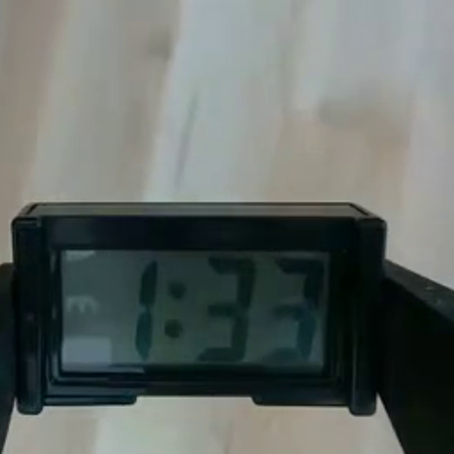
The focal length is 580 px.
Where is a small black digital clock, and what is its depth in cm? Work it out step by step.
Location: (194, 307)
Endpoints: (198, 204), (198, 394)
Span in the image = 394 - 204 = 190 px
Real span: about 3.2 cm
Depth = focal length * real span / span in the image = 580 * 3.2 / 190 = 9.8 cm
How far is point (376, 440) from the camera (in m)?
0.196
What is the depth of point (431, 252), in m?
0.200
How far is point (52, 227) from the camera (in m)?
0.094
